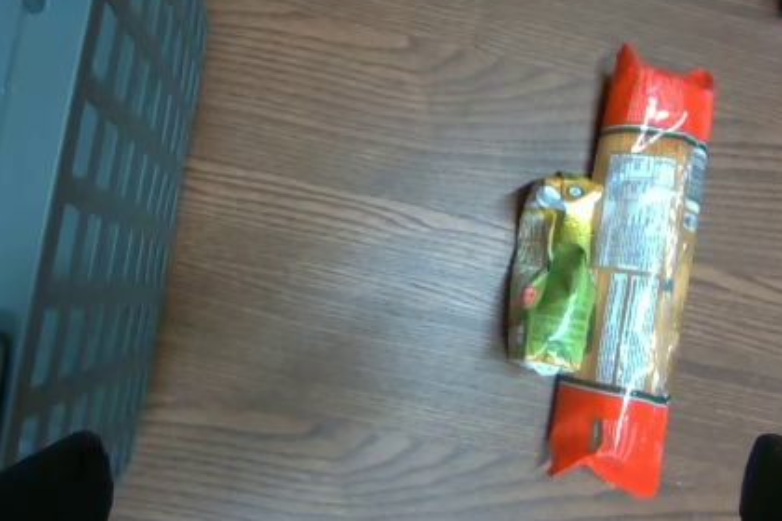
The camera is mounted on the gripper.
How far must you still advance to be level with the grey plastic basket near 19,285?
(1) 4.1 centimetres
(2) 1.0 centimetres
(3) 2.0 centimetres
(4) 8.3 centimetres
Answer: (4)
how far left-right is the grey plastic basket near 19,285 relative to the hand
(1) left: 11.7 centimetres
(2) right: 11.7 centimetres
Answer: (1)
